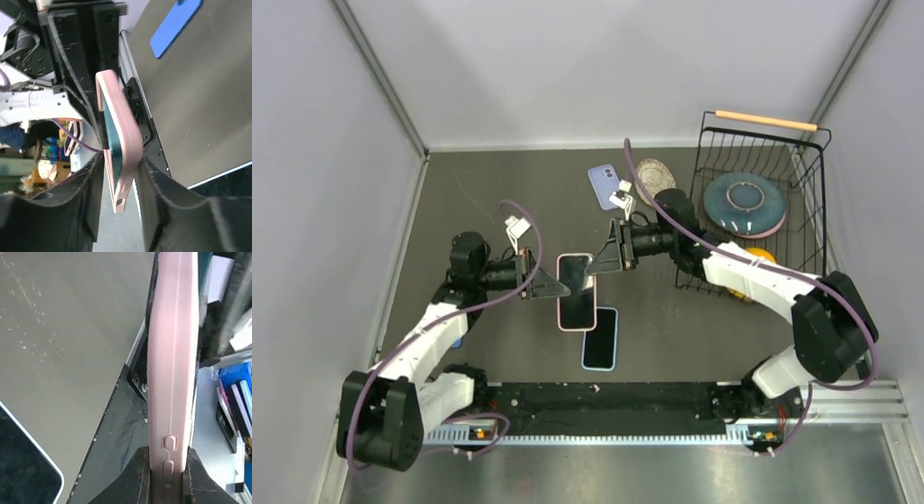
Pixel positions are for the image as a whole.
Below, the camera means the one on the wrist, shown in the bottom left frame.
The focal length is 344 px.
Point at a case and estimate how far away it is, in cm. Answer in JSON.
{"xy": [174, 333], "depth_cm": 8.3}
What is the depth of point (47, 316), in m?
0.387
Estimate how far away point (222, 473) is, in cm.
83.5
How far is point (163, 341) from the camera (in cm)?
8.3
